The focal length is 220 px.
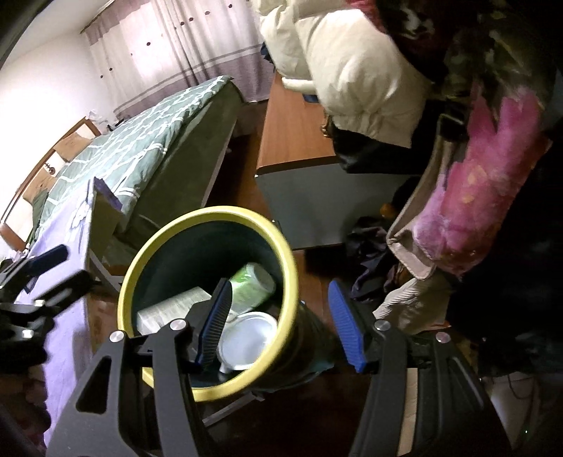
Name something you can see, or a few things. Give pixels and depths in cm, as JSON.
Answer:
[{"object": "can", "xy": [251, 285], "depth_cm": 28.7}, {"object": "dark floor", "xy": [318, 281], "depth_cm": 78.3}]

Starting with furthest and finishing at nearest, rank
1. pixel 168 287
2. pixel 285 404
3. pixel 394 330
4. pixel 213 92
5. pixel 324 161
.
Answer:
pixel 213 92, pixel 285 404, pixel 324 161, pixel 168 287, pixel 394 330

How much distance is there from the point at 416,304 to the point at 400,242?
115 millimetres

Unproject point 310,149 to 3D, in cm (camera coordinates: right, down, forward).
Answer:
(7.9, -20.4, 51.9)

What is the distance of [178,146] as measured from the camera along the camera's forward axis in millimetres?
884

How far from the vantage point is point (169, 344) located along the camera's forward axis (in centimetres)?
6.1

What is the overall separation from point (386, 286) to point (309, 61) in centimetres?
54.8

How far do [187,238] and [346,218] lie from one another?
49.9cm

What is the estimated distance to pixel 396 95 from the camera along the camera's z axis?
11.9 cm

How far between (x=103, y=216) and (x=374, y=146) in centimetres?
65.8

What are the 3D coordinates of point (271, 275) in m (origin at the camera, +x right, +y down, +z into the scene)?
(-0.011, 0.063, 0.297)

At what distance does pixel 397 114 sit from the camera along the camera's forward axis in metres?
0.136

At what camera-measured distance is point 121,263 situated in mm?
740

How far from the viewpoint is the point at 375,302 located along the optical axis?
0.533 meters

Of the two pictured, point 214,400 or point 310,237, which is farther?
point 310,237

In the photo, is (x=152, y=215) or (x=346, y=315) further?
(x=152, y=215)

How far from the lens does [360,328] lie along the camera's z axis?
2.84 inches

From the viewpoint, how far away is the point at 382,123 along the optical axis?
15.4 cm
